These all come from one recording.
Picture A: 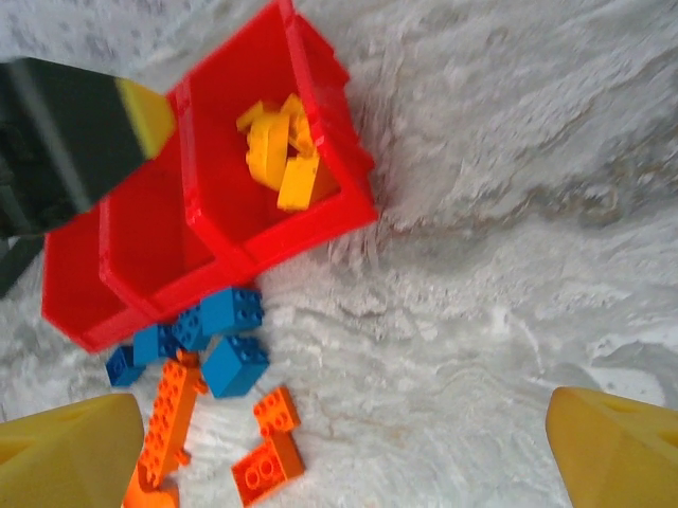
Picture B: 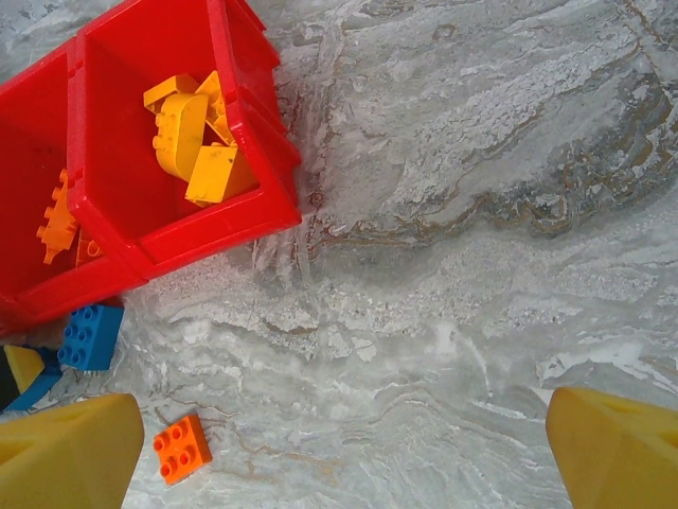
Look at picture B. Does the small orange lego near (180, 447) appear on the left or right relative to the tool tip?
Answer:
Left
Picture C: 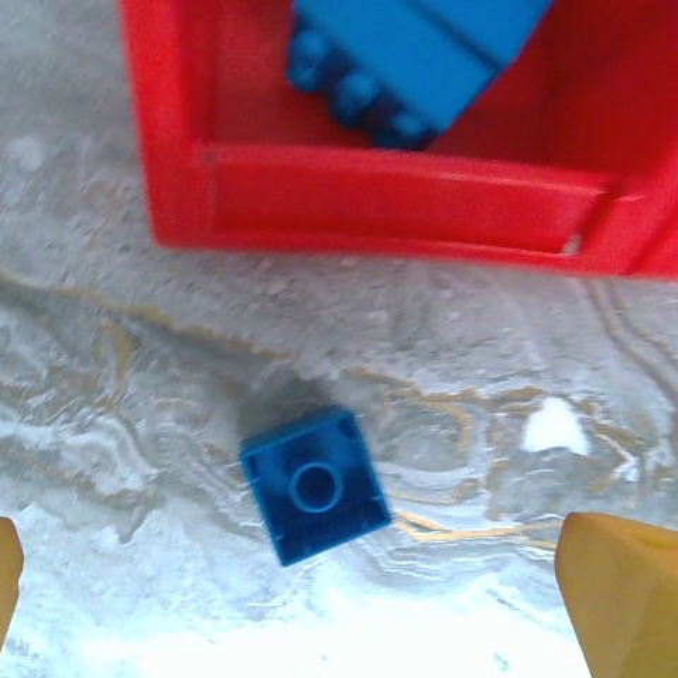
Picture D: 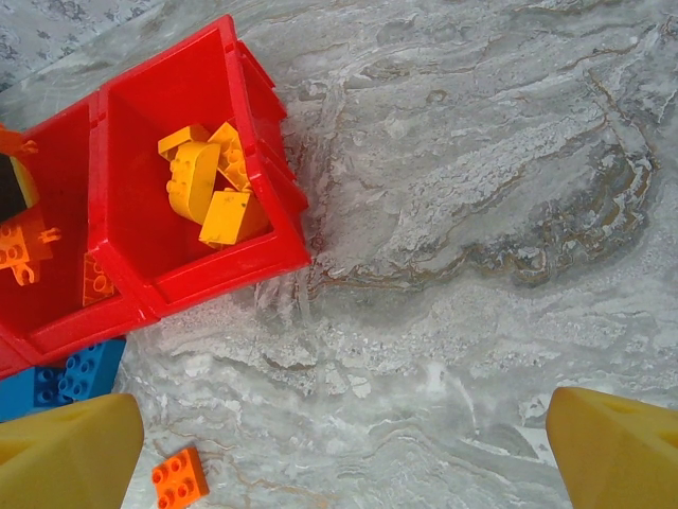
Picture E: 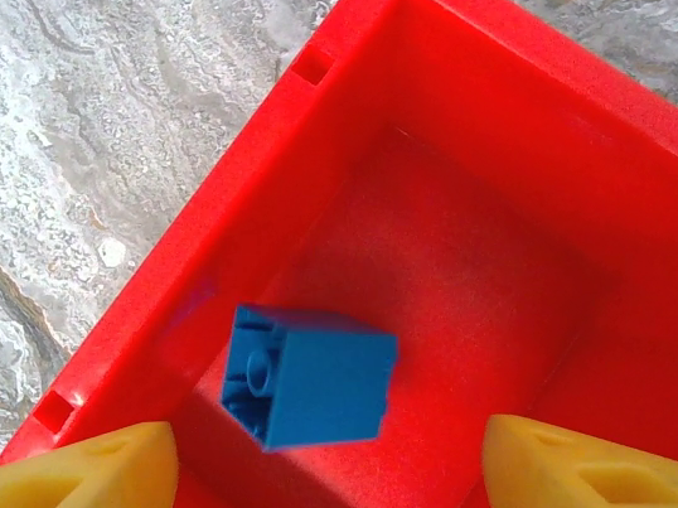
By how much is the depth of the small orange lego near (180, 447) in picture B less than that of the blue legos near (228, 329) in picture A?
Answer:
7.5 centimetres
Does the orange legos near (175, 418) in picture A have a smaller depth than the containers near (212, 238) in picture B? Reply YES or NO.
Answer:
NO
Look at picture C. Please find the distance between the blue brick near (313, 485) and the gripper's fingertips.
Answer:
5.5 centimetres
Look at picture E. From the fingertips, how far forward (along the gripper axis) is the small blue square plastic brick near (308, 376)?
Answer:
3.3 centimetres
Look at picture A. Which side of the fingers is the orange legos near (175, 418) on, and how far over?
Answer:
Left 14.5 centimetres
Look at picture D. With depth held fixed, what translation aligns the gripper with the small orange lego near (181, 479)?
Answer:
Left 10.5 centimetres; down 17.4 centimetres
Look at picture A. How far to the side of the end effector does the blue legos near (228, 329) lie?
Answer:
Left 9.1 centimetres
